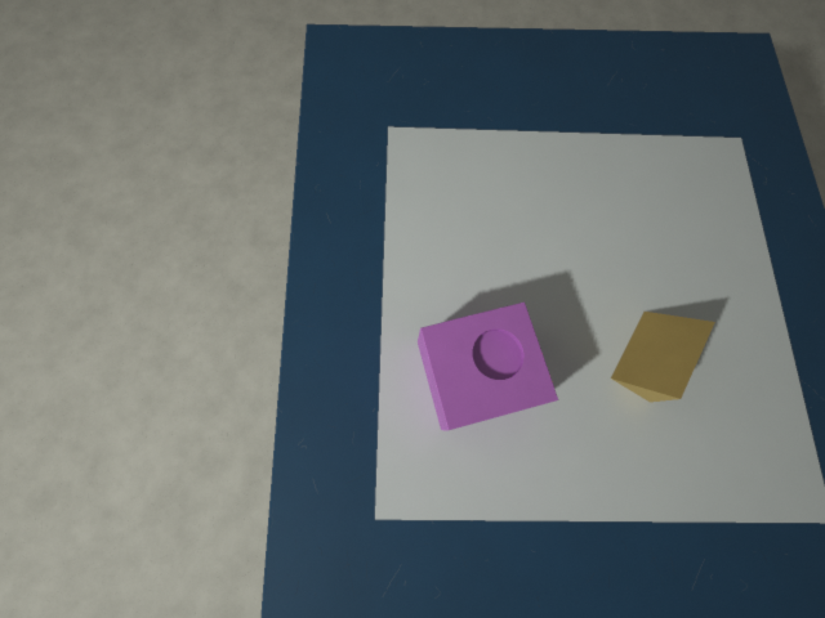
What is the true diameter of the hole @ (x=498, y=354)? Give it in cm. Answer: 3.9
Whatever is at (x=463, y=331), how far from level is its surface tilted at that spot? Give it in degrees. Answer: 0
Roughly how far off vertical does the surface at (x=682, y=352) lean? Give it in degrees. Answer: 42
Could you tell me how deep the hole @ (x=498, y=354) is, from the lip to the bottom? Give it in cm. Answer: 0.7
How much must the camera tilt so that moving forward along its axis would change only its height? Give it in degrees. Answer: 16
